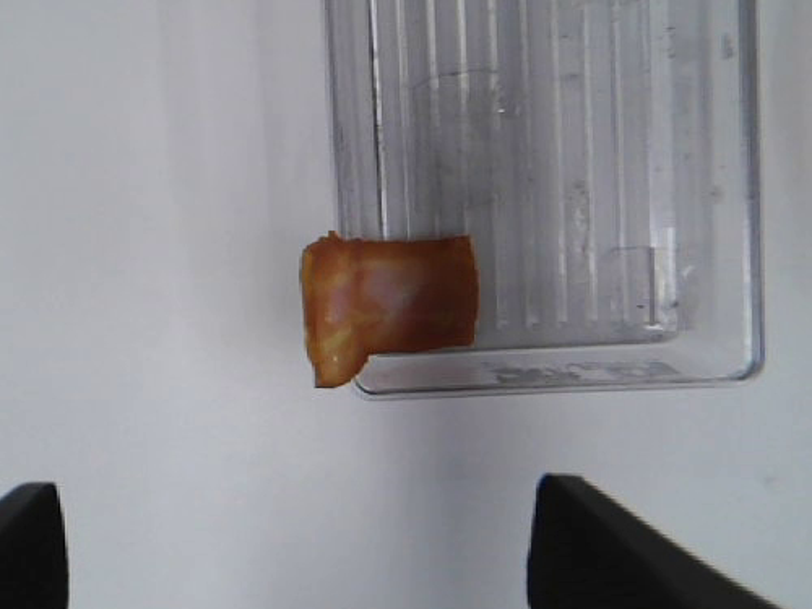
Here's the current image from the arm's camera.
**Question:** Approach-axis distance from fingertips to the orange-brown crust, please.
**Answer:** 7.3 in

